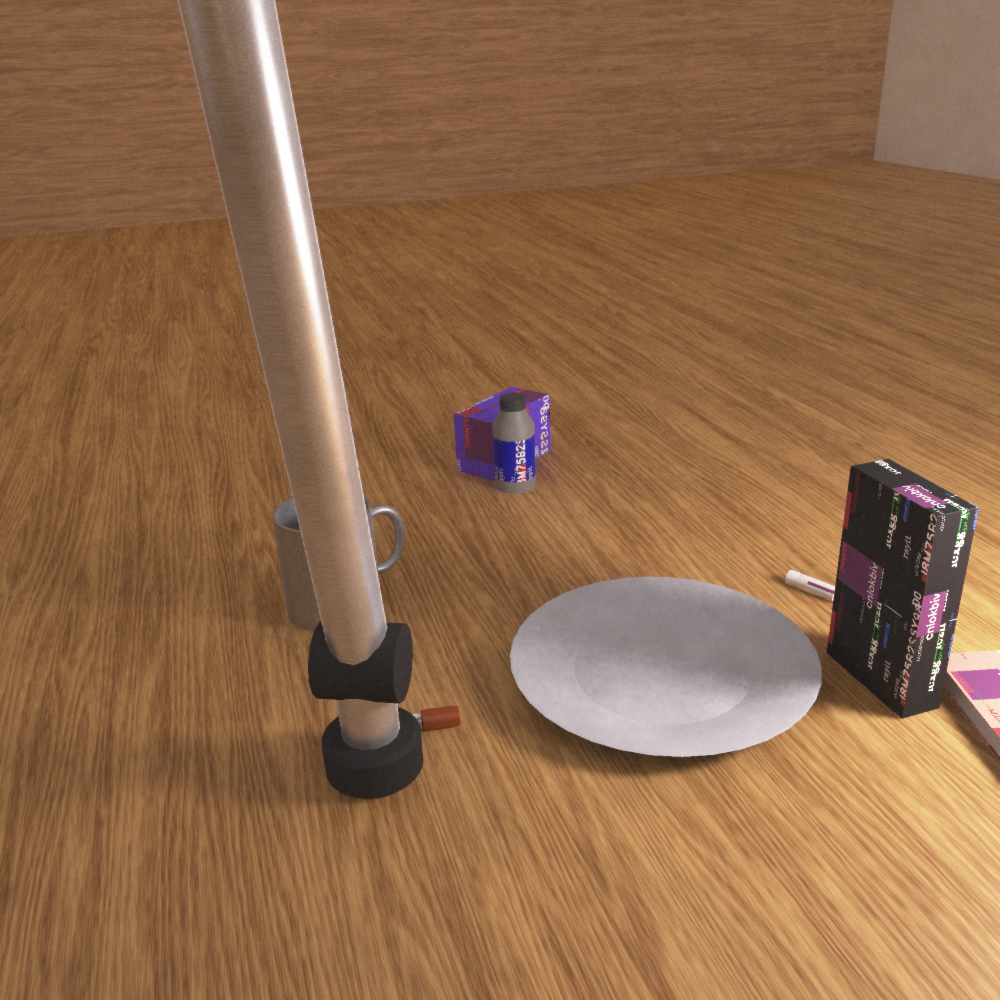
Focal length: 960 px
Q1. How far is the surface at (617, 803) from the plug located at (438, 718)?
[A] 8.1 cm
[B] 15.5 cm
A1. [B] 15.5 cm

Q2. The battery located at (810, 585) and the plug located at (438, 718): which of them is farther from the lens?
[A] the battery
[B] the plug
A2. [A] the battery

Q3. Please compute the straight-line distance between the box located at (899, 584) and the plate located at (665, 666).
[A] 19.9 cm
[B] 148.7 cm
[C] 76.1 cm
[D] 38.9 cm
A3. [A] 19.9 cm

